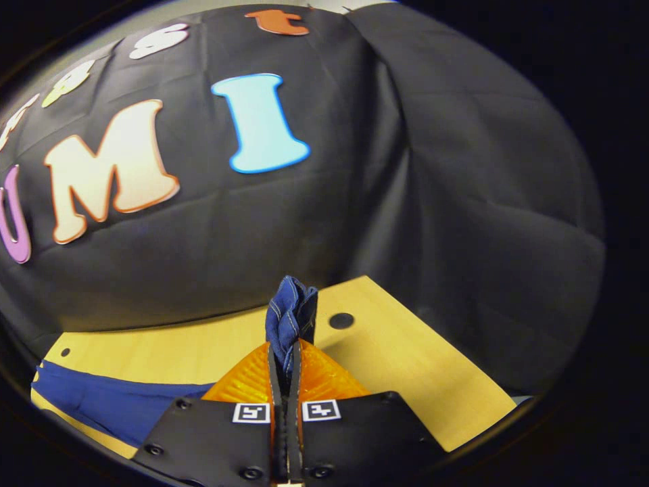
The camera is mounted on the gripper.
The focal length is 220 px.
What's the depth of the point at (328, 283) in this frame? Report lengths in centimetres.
67.0
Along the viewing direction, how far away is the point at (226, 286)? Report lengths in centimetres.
52.5
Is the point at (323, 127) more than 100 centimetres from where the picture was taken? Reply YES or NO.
NO
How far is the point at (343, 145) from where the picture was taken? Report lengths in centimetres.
55.0
